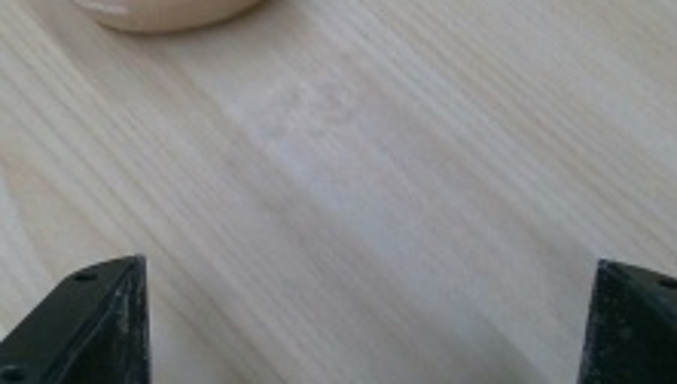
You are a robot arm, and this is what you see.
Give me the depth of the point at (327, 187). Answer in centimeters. 13.0 cm
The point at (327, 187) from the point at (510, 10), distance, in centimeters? 5.8 cm
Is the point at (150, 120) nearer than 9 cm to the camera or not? no
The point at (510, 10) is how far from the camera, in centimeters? 14.9 cm
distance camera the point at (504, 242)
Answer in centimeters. 12.8 cm
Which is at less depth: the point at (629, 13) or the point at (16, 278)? the point at (16, 278)
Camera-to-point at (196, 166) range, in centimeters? 13.0 cm
